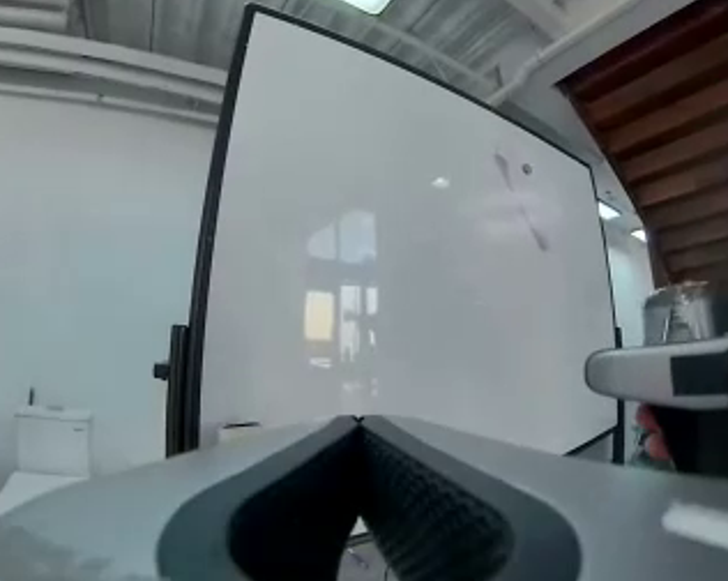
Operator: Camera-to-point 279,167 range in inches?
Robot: Approx. 19.5 inches.
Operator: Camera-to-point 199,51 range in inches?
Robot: Approx. 68.2 inches.
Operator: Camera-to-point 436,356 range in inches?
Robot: Approx. 24.3 inches.
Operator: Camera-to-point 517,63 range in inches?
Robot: Approx. 66.4 inches.
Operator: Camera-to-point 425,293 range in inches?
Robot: Approx. 24.3 inches.
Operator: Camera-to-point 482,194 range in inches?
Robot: Approx. 28.9 inches.
